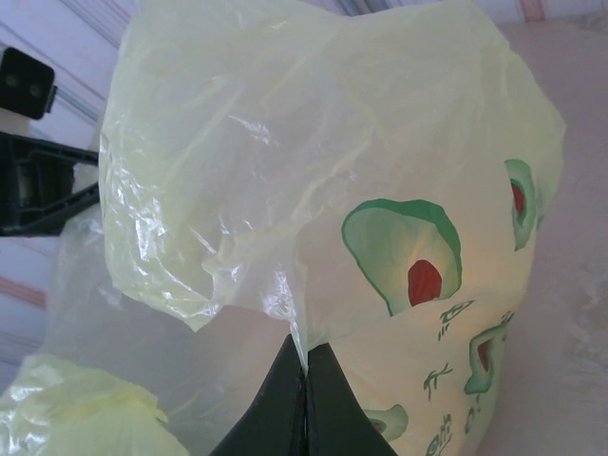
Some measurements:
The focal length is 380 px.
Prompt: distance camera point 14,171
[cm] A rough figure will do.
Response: 24 cm

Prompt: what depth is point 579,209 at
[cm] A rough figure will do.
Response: 37 cm

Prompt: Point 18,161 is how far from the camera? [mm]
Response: 245 mm

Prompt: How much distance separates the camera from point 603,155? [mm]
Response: 382 mm

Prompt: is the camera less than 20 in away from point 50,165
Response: Yes

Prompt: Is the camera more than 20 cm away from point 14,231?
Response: Yes

